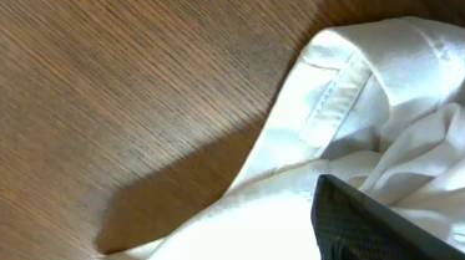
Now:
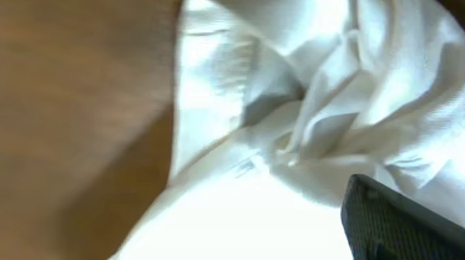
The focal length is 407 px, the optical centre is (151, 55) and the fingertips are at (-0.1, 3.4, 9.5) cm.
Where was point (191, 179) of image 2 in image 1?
[258, 192]
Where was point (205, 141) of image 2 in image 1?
[279, 162]
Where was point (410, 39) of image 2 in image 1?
out of view
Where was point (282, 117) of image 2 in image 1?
[359, 161]
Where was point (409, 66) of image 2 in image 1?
out of view
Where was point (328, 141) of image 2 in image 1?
[399, 193]
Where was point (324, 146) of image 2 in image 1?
[394, 196]
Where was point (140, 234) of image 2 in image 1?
[188, 230]
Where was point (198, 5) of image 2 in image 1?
[326, 41]
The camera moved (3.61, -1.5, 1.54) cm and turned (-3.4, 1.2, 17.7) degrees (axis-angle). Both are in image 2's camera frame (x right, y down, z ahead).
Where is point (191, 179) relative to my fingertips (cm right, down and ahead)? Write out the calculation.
Match in image 1: (258, 192)
Lens distortion: small
With the camera's turn undone = (258, 192) rotated by (3.4, -1.2, -17.7) degrees = (280, 129)
Parallax in x = 280 - 191 = 89 px
Pixels from centre = 280 - 151 = 129 px
Depth = (focal length · move right - pixels from centre · move ahead) / parallax = (407 · 3.61 - 129 · 1.54) / 89 = (1469.27 - 198.66) / 89 = 1270.61 / 89 = 14.3 cm
Right of the camera = (x - centre x) · depth / focal length = (191 - 151) · 14.3 / 407 = 1.4 cm
Down from the camera = (y - centre y) · depth / focal length = (179 - 55) · 14.3 / 407 = 4.4 cm
Offset = (right, down, depth) - fingertips = (1.4, 4.4, 14.3) - (-0.1, 3.4, 9.5) = (1.5, 1.0, 4.8) cm
Is that point where the fingertips would close? no
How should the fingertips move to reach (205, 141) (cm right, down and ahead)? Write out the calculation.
Match in image 1: (279, 162)
Lens distortion: small
With the camera's turn undone = (279, 162) rotated by (3.4, -1.2, -17.7) degrees = (291, 95)
Parallax in x = 291 - 205 = 86 px
Pixels from centre = 291 - 151 = 140 px
Depth = (focal length · move right - pixels from centre · move ahead) / parallax = (407 · 3.61 - 140 · 1.54) / 86 = (1469.27 - 215.6) / 86 = 1253.67 / 86 = 14.6 cm
Right of the camera = (x - centre x) · depth / focal length = (205 - 151) · 14.6 / 407 = 1.9 cm
Down from the camera = (y - centre y) · depth / focal length = (141 - 55) · 14.6 / 407 = 3.1 cm
Offset = (right, down, depth) - fingertips = (1.9, 3.1, 14.6) - (-0.1, 3.4, 9.5) = (2.0, -0.3, 5.1) cm
Is that point where the fingertips would close? no
